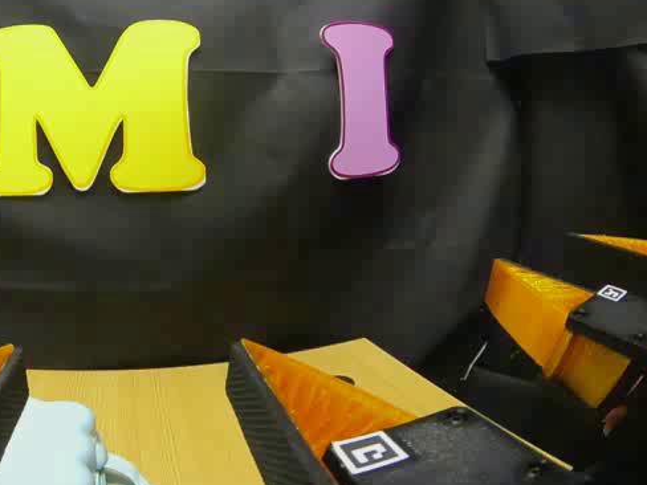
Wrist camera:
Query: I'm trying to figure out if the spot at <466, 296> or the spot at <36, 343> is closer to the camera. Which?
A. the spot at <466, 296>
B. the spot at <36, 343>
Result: B.
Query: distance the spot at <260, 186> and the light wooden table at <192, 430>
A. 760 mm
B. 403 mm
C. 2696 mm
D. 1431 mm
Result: B.
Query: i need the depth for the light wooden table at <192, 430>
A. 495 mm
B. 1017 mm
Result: A.
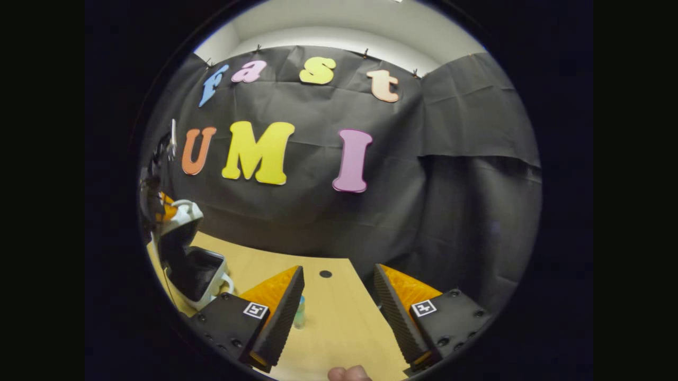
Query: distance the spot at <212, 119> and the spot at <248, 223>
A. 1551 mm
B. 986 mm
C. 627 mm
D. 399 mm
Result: C.
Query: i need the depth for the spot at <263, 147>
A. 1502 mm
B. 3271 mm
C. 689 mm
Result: C.
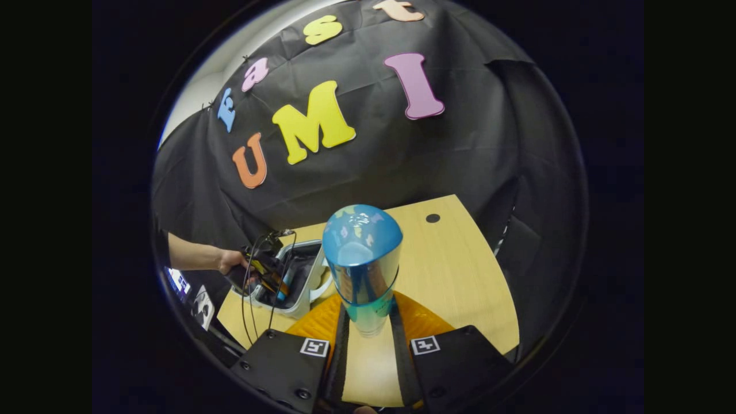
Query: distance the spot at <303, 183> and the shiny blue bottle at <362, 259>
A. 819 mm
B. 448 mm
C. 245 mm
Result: A.
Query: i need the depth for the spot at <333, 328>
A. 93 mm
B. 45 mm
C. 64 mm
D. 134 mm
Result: A.
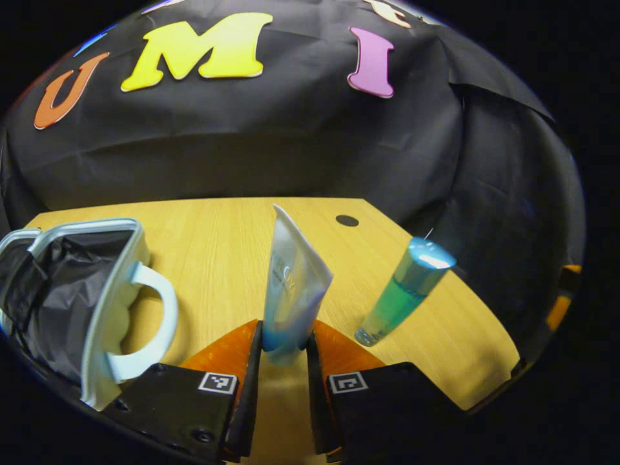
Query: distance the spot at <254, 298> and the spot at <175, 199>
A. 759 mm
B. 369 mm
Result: B.
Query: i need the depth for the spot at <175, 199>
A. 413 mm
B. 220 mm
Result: A.
